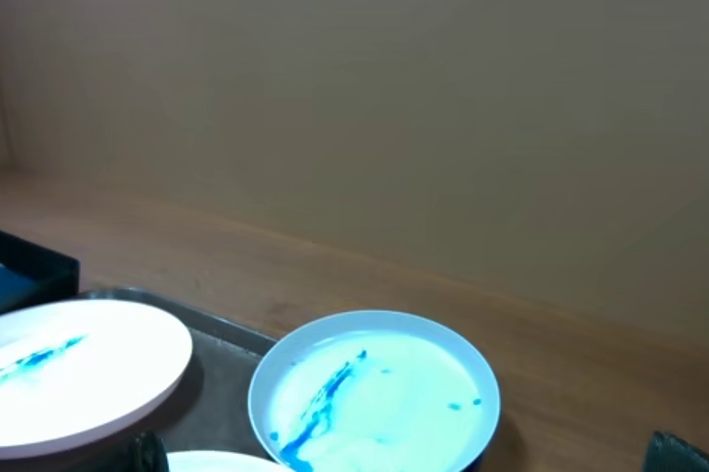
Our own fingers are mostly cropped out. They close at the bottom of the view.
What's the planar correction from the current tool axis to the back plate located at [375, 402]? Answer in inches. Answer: left: 1.0, down: 6.9
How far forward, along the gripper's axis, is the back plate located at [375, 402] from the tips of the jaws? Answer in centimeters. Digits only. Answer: 23.0
